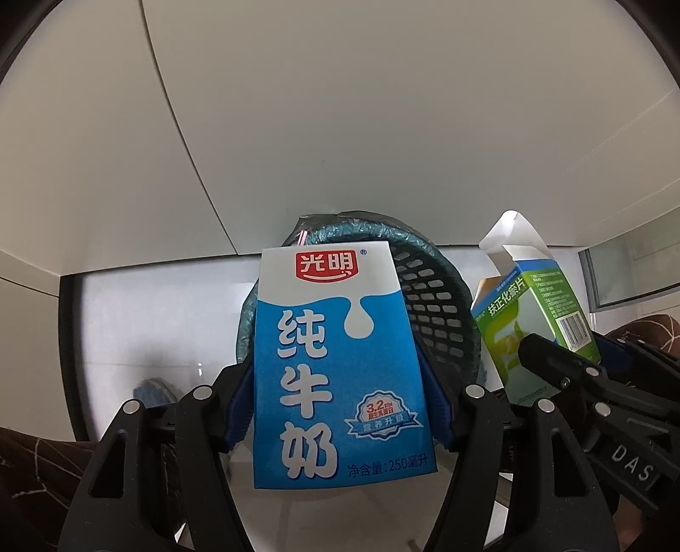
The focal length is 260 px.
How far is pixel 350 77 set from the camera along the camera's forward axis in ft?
0.38

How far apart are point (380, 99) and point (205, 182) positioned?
159 mm

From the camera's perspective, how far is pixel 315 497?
0.42 m

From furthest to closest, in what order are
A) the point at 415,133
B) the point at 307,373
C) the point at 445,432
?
the point at 415,133 → the point at 307,373 → the point at 445,432

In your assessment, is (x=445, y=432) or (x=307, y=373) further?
(x=307, y=373)

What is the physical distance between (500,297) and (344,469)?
0.12m

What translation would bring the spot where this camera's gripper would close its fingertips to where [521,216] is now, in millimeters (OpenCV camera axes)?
(127, -78, 14)

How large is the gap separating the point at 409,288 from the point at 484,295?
0.760 ft

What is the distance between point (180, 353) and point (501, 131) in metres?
0.59

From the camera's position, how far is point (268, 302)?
10.8 centimetres

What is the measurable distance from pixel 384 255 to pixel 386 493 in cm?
62.4

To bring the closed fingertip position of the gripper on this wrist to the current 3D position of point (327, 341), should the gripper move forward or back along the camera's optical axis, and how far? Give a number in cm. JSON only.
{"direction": "back", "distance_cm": 3.2}

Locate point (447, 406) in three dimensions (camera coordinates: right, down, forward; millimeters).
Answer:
(35, 41, 71)

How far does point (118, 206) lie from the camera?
18.9 centimetres

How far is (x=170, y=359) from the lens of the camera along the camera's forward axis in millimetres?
431

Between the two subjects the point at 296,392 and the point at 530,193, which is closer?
the point at 296,392

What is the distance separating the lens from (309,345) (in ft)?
0.32

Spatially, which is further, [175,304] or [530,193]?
[175,304]

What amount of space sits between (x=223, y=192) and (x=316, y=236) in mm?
104

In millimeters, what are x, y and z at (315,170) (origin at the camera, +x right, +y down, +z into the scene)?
(-19, -93, 211)

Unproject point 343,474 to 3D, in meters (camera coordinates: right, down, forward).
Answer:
(0.002, 0.064, 0.068)

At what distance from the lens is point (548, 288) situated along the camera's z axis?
11.2 cm

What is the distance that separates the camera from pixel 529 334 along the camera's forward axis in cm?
10.9

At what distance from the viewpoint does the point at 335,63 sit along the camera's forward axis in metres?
0.11

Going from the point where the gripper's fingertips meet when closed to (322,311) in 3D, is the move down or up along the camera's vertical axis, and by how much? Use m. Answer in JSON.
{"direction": "up", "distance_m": 0.021}

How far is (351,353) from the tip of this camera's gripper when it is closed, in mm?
36

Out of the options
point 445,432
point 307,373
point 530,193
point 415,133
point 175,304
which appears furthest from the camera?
point 175,304
